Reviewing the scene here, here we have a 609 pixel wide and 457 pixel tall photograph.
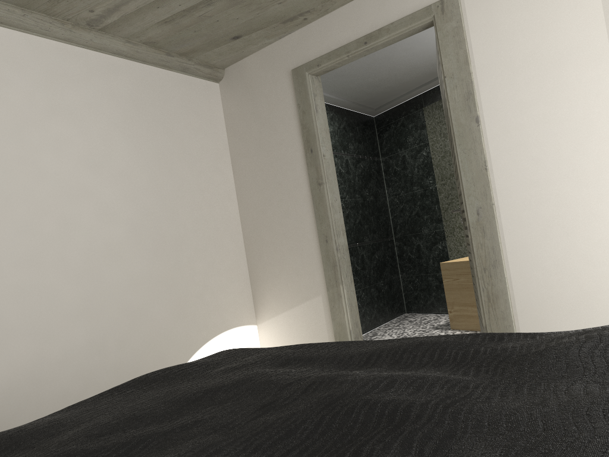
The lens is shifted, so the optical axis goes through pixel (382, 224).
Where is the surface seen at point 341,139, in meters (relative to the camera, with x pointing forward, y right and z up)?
(6.41, -0.51, 1.05)

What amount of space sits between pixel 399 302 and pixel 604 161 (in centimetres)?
462

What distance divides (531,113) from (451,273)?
276 centimetres

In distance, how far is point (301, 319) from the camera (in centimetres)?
424

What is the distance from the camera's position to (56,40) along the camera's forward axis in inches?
131

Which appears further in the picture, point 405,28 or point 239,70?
point 239,70

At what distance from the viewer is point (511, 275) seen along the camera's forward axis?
313cm

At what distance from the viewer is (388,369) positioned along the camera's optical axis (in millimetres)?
1339

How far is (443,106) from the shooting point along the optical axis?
4272 mm

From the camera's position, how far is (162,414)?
1202 millimetres

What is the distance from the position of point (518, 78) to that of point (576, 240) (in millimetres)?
1002

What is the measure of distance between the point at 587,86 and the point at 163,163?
3.02 metres

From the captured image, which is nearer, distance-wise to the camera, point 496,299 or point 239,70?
point 496,299

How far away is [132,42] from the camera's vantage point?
12.3ft

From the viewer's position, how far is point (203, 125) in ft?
14.4

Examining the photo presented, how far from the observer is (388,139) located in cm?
713

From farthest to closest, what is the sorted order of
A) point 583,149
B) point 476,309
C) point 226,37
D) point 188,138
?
1. point 476,309
2. point 188,138
3. point 226,37
4. point 583,149

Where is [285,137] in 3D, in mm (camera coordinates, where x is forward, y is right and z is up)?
(4183, -777, 704)

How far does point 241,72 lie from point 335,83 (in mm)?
1403

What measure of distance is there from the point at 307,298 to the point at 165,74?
6.89ft

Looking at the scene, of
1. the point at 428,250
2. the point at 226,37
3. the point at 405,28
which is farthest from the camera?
the point at 428,250

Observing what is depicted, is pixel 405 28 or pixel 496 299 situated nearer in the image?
pixel 496 299

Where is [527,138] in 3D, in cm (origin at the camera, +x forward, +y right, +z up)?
(305, 85, 51)
